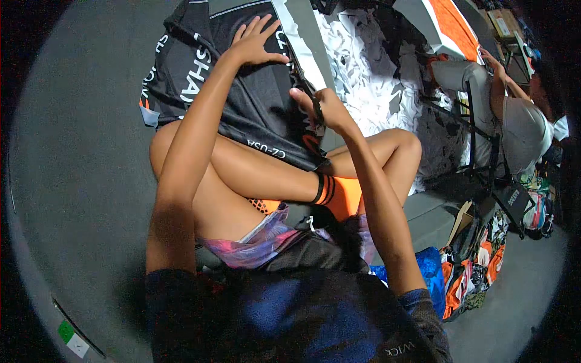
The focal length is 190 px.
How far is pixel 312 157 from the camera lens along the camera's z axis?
0.397 meters

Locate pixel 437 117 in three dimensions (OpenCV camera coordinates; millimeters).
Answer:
(940, -430, 850)

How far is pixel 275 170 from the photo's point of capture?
1.211 ft

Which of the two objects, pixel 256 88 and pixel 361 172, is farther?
pixel 256 88

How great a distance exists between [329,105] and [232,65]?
181mm

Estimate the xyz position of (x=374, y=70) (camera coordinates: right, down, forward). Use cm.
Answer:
(40.7, -55.7, 70.5)

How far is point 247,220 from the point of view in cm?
37.4

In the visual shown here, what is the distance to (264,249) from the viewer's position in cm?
36.9

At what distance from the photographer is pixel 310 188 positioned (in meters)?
0.391

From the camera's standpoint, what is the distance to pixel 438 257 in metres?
0.504

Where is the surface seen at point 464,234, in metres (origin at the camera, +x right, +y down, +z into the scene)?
(0.815, 0.233, 0.556)

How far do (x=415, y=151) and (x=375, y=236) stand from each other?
272 millimetres

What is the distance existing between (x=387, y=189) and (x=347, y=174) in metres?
0.141

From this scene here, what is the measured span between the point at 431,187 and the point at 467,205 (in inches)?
14.46

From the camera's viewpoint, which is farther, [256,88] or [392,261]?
[256,88]

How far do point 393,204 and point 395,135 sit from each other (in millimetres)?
238

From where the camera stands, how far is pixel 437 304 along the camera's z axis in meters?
0.379

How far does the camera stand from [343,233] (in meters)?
0.430

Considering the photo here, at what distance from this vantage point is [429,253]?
51.9cm

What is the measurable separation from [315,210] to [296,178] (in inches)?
4.16

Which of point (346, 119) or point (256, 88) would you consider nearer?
point (346, 119)
